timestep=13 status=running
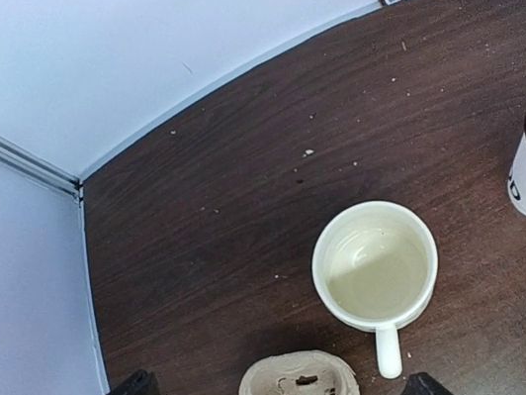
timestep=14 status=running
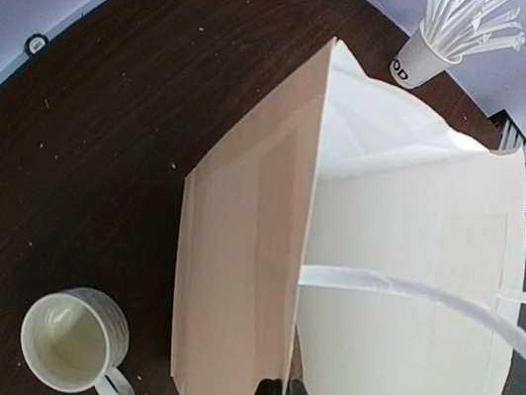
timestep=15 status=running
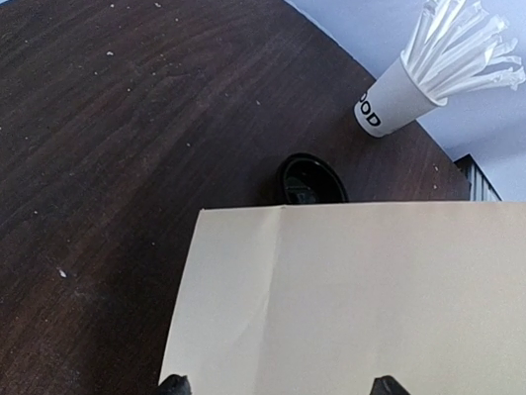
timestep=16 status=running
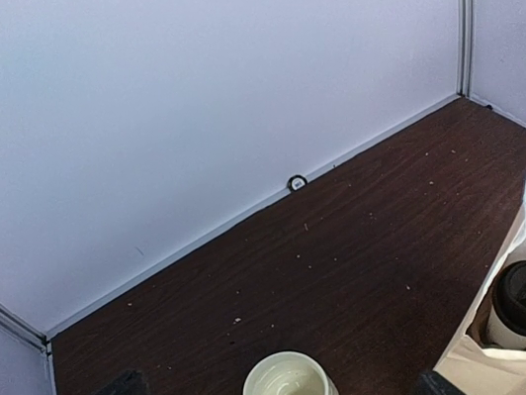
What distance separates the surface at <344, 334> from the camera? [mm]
approx. 406 millimeters
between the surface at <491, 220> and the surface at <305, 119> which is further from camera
the surface at <305, 119>
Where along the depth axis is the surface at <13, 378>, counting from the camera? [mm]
approx. 411 millimeters
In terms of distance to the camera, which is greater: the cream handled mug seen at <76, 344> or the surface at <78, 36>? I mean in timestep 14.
the surface at <78, 36>
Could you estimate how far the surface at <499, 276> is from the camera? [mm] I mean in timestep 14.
approx. 206 millimeters
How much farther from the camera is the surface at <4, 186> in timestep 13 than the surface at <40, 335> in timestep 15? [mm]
235 millimeters
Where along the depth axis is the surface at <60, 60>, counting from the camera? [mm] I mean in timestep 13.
approx. 374 millimeters
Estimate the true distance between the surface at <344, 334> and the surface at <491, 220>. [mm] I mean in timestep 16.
approx. 311 millimeters
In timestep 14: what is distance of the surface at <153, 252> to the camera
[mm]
approx. 362 millimeters
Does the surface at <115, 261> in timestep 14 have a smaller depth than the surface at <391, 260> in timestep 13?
no
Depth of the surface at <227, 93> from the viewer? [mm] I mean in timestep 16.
approx. 513 millimeters
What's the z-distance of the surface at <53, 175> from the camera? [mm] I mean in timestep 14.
approx. 353 millimeters
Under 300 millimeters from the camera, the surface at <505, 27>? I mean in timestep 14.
no
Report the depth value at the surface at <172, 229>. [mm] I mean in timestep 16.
approx. 594 millimeters
